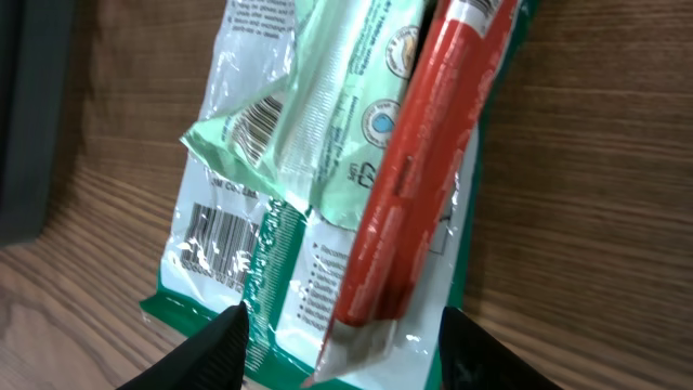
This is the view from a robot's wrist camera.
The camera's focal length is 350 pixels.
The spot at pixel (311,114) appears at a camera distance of 0.106 m.
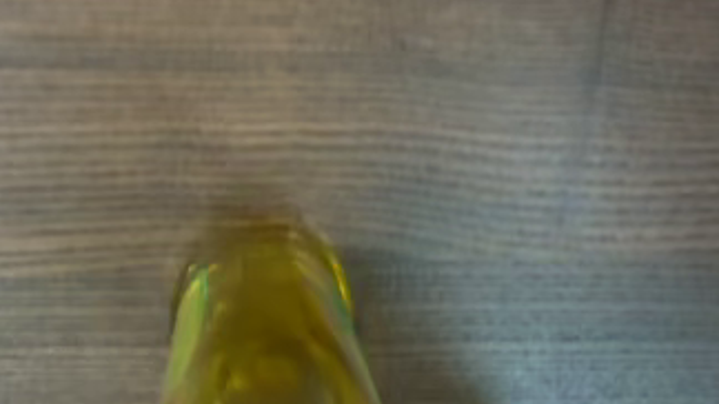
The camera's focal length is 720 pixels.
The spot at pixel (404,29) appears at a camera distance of 0.186 m.
